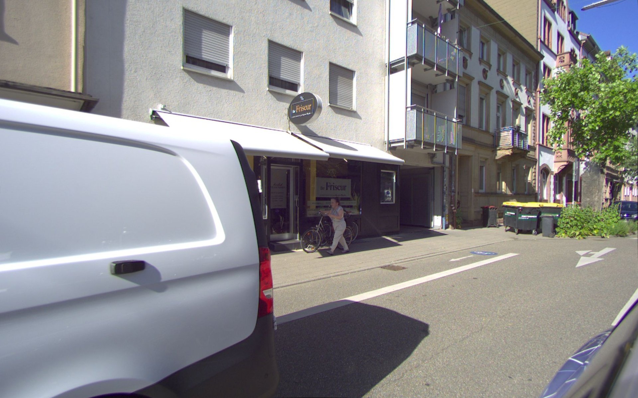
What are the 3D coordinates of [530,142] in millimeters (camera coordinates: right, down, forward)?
(12492, -2936, 19067)

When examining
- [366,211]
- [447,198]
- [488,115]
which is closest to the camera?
[366,211]

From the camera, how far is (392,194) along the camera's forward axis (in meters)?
12.6

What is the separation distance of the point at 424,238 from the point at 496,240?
2.81 m

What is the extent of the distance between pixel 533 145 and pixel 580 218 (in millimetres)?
10492

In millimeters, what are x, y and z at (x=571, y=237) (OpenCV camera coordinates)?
(10434, 1645, 13416)

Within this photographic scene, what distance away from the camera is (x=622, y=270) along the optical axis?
6887mm

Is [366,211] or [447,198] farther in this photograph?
[447,198]

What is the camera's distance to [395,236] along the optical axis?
1190 cm

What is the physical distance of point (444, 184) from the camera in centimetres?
1486

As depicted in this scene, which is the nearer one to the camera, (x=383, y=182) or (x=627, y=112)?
(x=383, y=182)

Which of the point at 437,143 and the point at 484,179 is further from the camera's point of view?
the point at 484,179

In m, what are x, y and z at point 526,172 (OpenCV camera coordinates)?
(13.79, -1.44, 21.43)

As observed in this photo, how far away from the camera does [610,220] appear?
1427 centimetres

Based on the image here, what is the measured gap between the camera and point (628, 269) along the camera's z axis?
7.00 m

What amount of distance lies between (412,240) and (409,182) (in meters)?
5.49

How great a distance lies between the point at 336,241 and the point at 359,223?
180 centimetres

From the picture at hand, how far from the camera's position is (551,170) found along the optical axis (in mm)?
25180

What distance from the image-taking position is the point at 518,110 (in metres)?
21.0

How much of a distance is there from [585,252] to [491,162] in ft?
31.4

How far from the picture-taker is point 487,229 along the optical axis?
14987 millimetres

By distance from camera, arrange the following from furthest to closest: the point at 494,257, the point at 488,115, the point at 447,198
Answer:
the point at 488,115
the point at 447,198
the point at 494,257

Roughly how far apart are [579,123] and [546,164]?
788 centimetres
